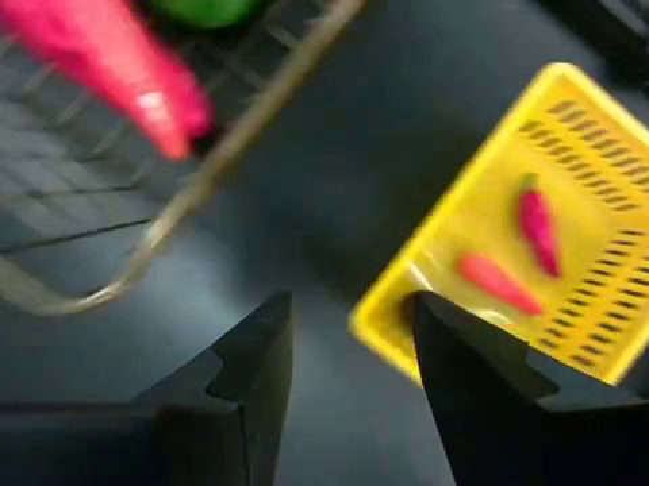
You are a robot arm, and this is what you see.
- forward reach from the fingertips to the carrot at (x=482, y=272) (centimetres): 13.2
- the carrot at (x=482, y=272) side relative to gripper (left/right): right
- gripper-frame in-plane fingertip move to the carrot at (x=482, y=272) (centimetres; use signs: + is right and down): [8.0, 4.9]
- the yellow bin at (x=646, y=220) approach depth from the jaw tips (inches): 5.1
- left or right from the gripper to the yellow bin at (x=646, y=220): right
